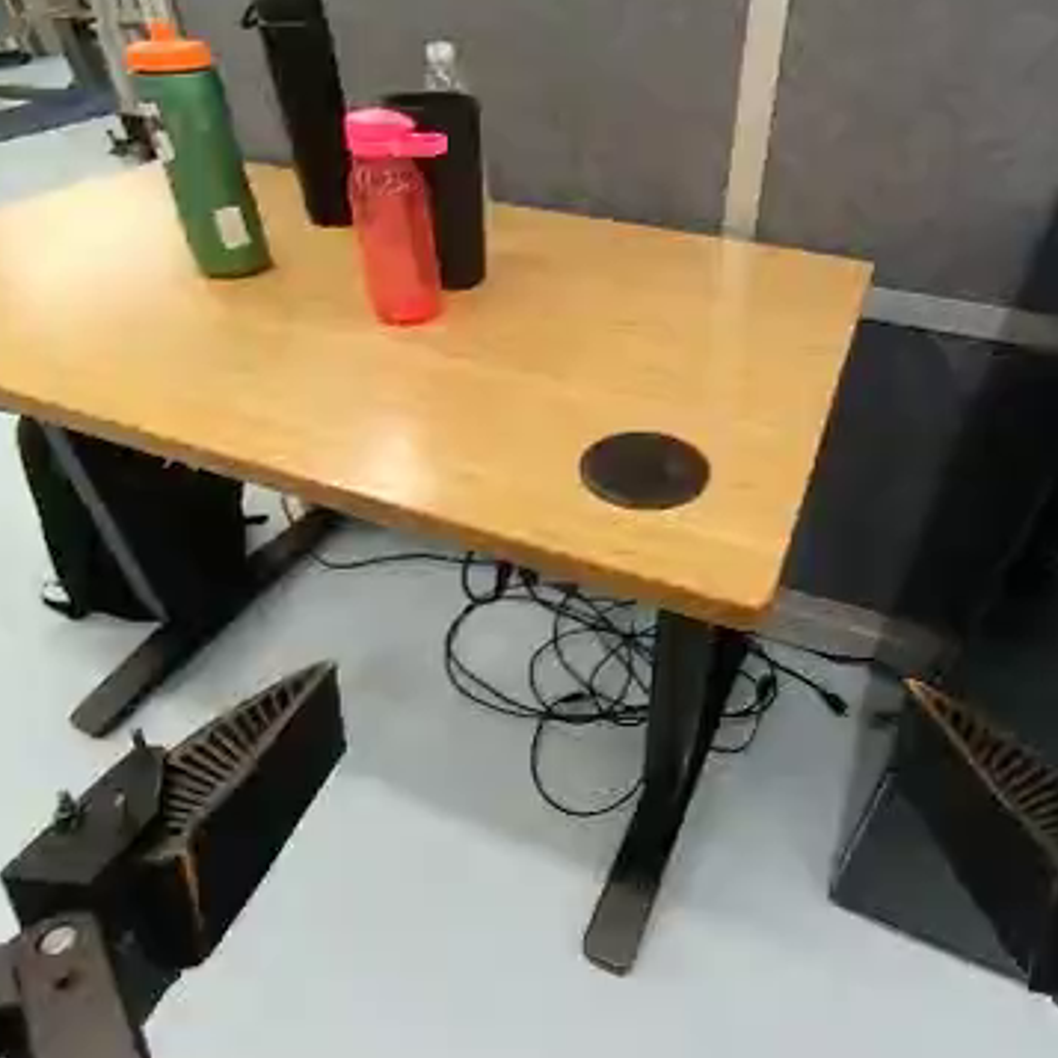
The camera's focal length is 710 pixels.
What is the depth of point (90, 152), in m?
3.656
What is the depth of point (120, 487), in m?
1.060
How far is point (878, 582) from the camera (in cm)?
114.3
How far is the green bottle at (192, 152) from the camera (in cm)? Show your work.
True size ~ 6.9 cm
Edge pixels: (165, 162), (235, 138)
Size in the image = sqrt((235 - 165)**2 + (162 - 138)**2) = 74 px
Distance = focal length * true size / size in the image = 710 * 6.9 / 74 = 66.2 cm
